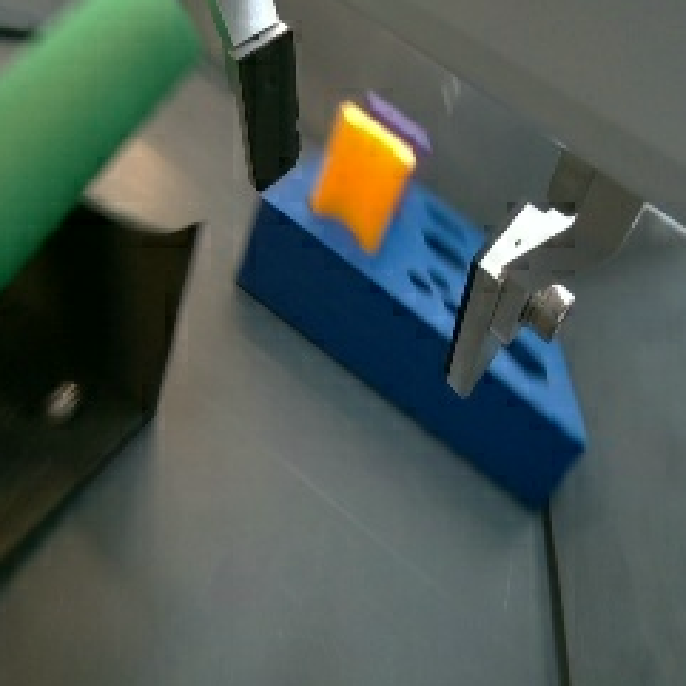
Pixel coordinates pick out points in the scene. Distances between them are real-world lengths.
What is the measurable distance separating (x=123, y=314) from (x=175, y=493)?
58mm

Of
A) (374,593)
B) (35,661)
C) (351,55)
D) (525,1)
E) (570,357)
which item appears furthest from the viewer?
(351,55)

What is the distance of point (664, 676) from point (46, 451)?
260 millimetres

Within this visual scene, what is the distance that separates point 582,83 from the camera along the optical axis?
6.4 cm

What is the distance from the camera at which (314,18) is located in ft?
1.747

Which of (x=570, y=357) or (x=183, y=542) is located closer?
(x=183, y=542)

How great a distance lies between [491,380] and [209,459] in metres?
0.167

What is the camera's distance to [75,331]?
0.188 meters

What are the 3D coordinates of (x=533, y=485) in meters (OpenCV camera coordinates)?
(0.122, 0.068, 0.284)

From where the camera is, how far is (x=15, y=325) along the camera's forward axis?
0.598ft

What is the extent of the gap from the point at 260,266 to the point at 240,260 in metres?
0.014

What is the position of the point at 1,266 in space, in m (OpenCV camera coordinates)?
(-0.109, -0.018, 0.139)

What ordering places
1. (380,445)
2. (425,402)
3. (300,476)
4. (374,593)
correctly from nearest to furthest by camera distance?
(374,593) → (300,476) → (380,445) → (425,402)

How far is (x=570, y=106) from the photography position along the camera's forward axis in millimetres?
66

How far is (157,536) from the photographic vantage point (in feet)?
0.542

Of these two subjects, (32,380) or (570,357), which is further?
(570,357)

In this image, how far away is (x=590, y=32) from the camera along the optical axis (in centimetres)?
6.2

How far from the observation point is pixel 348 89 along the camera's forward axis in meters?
0.541

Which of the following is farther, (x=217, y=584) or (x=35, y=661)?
(x=217, y=584)

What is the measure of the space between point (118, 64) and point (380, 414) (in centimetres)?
19.3

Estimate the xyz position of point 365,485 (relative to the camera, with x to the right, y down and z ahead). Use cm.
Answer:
(1.2, 5.6, 23.3)

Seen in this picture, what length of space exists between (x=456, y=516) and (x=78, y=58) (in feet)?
0.780

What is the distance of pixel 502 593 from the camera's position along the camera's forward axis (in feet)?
0.757
